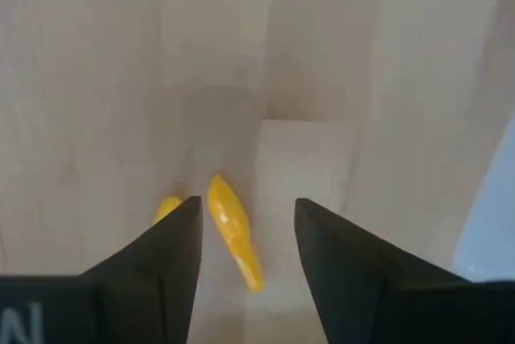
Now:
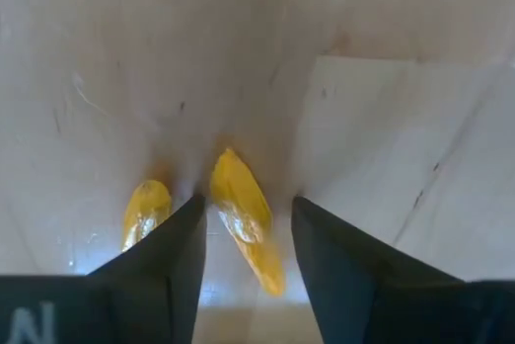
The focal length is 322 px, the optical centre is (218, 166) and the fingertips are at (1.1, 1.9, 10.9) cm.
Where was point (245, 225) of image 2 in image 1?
[230, 224]
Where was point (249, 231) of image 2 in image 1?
[233, 229]
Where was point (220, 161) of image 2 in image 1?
[212, 182]
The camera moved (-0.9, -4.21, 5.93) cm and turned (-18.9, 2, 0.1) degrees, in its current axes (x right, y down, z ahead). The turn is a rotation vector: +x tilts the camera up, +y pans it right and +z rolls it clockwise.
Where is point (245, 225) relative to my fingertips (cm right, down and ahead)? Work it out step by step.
In image 1: (230, 224)
Lens distortion: small
Without the rotation = (230, 224) rotated by (18.9, -2, -0.1) degrees = (219, 117)
Disparity in y = 117 - 225 = -108 px
Pixels from centre = 117 - 166 = -49 px
Depth = (focal length * move down - pixels from centre * move ahead) / disparity = (322 * (-4.21) - (-49) * 5.93) / (-108) = (-1355.62 - (-290.57)) / (-108) = -1065.05 / (-108) = 9.9 cm
Right of the camera = (x - centre x) * depth / focal length = (245 - 218) * 9.9 / 322 = 0.8 cm
Down from the camera = (y - centre y) * depth / focal length = (225 - 166) * 9.9 / 322 = 1.8 cm
From the fingertips = (right, down, depth) - fingertips = (0.8, 1.8, 9.9) - (1.1, 1.9, 10.9) = (-0.3, -0.1, -1.0) cm
Is that point where the fingertips would close? yes
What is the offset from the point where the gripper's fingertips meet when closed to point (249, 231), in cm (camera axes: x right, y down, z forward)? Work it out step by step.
In image 1: (233, 229)
Lens distortion: small
Without the rotation = (233, 229) rotated by (18.9, -2, -0.1) degrees = (222, 122)
Disparity in y = 122 - 231 = -109 px
Pixels from centre = 122 - 166 = -44 px
Depth = (focal length * move down - pixels from centre * move ahead) / disparity = (322 * (-4.21) - (-44) * 5.93) / (-109) = (-1355.62 - (-260.92)) / (-109) = -1094.7 / (-109) = 10.0 cm
Right of the camera = (x - centre x) * depth / focal length = (249 - 218) * 10.0 / 322 = 1.0 cm
Down from the camera = (y - centre y) * depth / focal length = (231 - 166) * 10.0 / 322 = 2.0 cm
From the fingertips = (right, down, depth) - fingertips = (1.0, 2.0, 10.0) - (1.1, 1.9, 10.9) = (-0.1, 0.1, -0.9) cm
Is that point where the fingertips would close? yes
